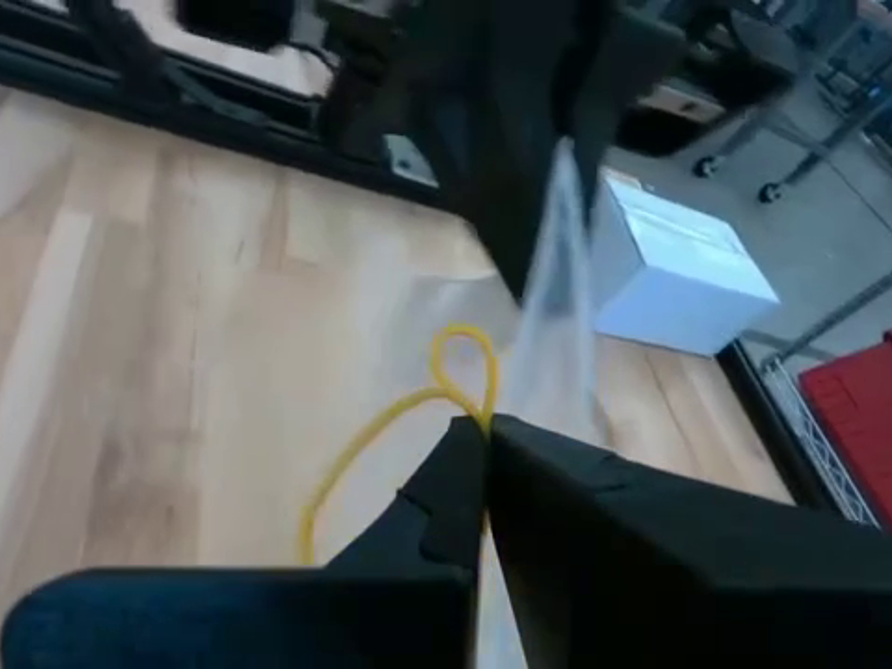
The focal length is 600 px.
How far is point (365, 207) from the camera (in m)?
0.46
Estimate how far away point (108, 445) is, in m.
0.27
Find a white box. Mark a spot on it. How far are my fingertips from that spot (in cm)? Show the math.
Where the fingertips would meet: pixel (480, 441), depth ≈ 10.9 cm
White box: pixel (681, 287), depth ≈ 46.5 cm
Forward = object depth − fingertip depth = 46.5 − 10.9 = 35.6 cm
Right of the fingertips ≈ 19.0 cm
Down from the fingertips ≈ -5.9 cm
Total distance = √(forward² + right² + down²) = √(35.6² + 19.0² + (-5.9)²) = 40.8 cm
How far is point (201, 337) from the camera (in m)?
0.32
